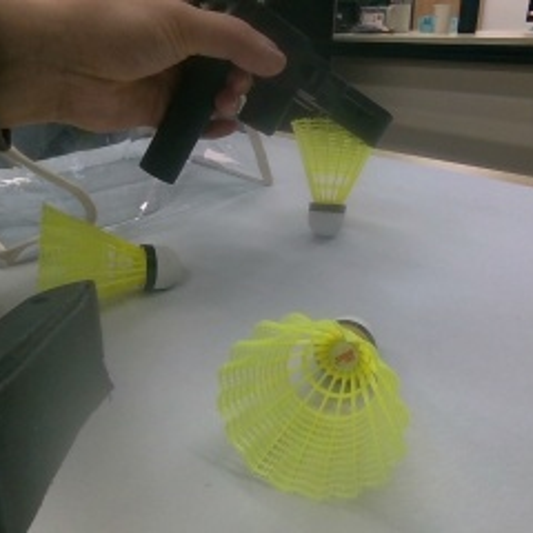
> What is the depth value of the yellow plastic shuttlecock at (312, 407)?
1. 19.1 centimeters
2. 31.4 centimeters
1.
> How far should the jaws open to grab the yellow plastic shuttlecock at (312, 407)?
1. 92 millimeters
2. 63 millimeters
2.
